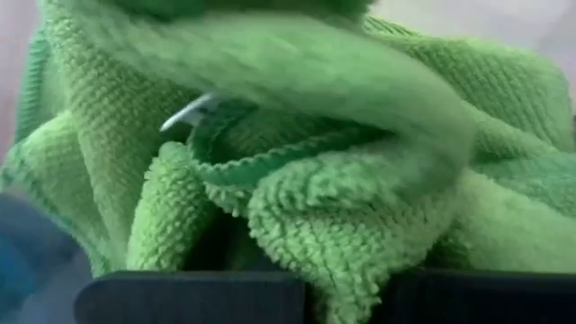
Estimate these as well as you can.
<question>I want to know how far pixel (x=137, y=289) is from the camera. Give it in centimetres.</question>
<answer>approx. 3.4cm</answer>
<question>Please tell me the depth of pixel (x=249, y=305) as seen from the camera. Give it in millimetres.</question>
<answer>approx. 35mm</answer>
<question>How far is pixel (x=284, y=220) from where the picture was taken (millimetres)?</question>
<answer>approx. 57mm</answer>
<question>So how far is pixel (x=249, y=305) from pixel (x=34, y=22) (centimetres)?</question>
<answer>approx. 20.3cm</answer>
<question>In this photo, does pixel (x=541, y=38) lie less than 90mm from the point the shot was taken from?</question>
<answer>no</answer>
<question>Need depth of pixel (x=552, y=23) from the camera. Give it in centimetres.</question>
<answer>approx. 16.4cm</answer>
